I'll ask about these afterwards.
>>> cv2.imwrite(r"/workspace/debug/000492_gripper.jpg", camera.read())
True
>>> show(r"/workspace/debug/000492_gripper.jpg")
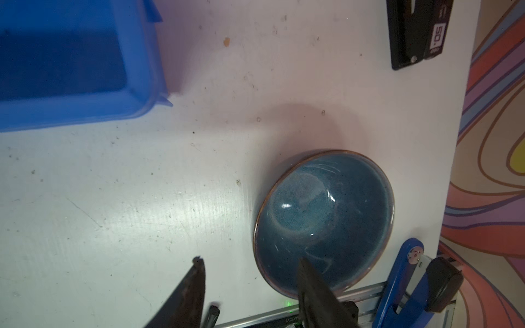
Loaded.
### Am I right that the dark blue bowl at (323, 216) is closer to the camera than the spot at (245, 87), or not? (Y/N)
N

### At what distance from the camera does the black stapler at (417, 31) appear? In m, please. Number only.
0.187

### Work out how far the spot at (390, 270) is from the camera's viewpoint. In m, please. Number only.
0.287

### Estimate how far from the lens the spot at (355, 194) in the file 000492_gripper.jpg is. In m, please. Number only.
0.203

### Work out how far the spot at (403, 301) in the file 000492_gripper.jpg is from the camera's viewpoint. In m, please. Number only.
0.274

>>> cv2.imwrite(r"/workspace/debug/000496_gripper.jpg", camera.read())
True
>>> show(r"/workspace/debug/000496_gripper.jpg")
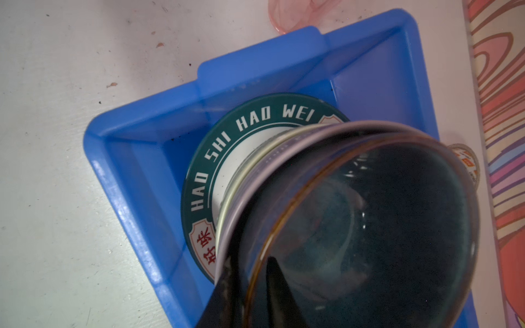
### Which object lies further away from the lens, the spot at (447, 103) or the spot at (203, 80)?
spot at (447, 103)

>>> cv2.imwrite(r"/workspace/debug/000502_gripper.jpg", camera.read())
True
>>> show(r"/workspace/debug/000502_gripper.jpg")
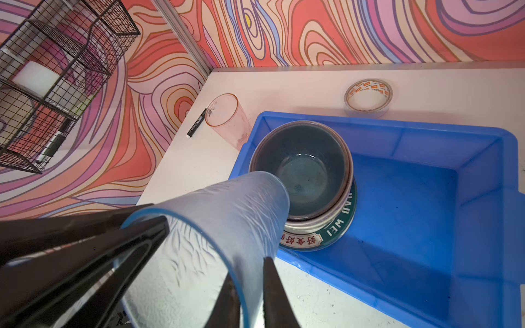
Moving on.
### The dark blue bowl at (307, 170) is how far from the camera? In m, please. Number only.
0.317

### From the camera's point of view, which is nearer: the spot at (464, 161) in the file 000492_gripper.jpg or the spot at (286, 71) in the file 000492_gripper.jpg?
spot at (286, 71) in the file 000492_gripper.jpg

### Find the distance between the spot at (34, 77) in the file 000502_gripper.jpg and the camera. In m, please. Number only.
0.330

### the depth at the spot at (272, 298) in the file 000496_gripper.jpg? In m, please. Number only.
0.069

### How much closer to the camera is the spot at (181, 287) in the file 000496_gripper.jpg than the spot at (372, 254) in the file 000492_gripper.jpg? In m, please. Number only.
0.062

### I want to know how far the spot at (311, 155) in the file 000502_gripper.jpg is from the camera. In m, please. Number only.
0.316

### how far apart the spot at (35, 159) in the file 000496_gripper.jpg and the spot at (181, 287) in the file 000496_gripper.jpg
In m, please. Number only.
0.200

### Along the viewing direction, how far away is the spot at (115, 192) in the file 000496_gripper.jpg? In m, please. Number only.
0.113

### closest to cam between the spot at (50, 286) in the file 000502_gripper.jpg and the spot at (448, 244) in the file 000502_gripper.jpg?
spot at (50, 286) in the file 000502_gripper.jpg

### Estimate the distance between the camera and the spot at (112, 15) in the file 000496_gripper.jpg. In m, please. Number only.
0.188

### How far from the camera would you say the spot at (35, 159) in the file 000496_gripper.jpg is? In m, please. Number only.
0.188

